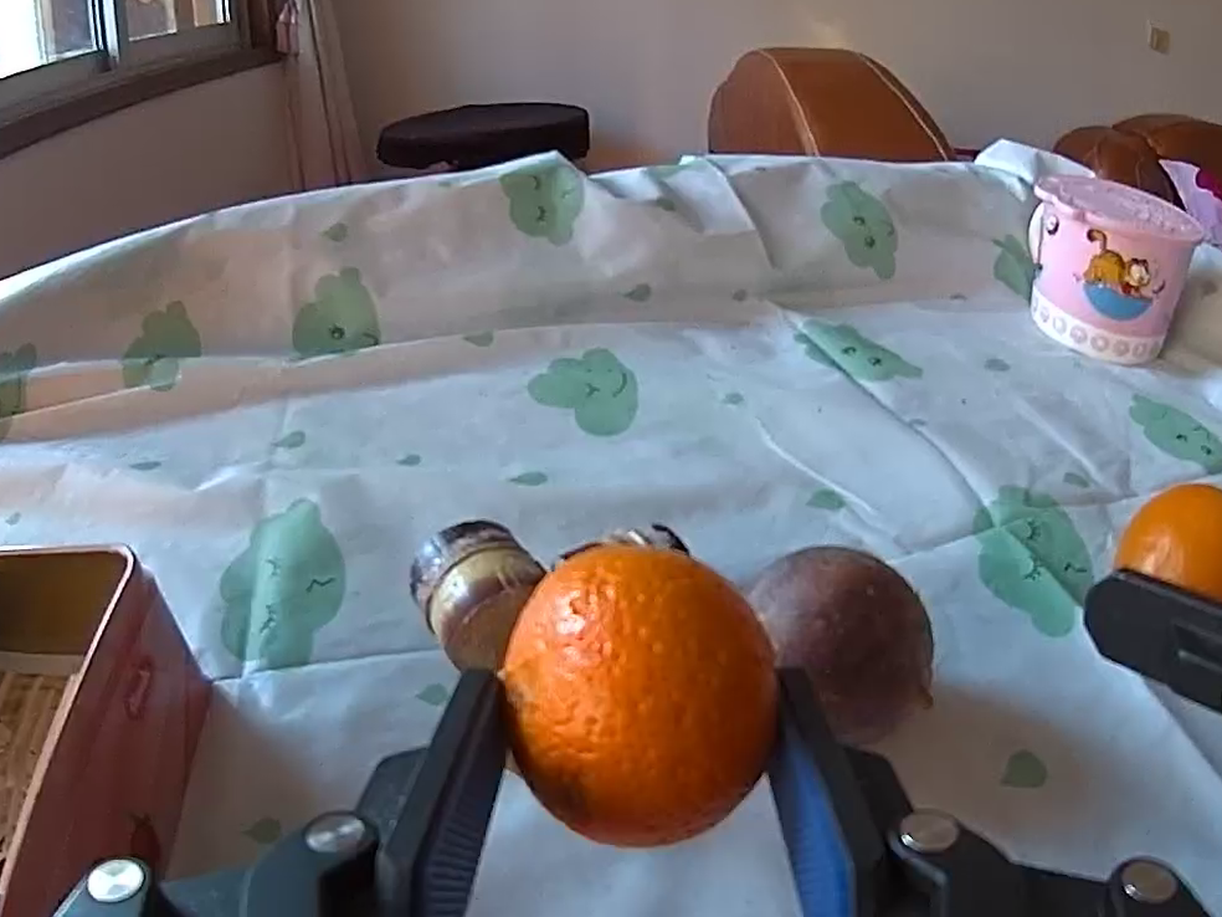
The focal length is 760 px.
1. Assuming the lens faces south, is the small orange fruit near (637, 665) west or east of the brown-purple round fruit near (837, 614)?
east
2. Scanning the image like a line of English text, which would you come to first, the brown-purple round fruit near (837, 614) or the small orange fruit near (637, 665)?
the small orange fruit
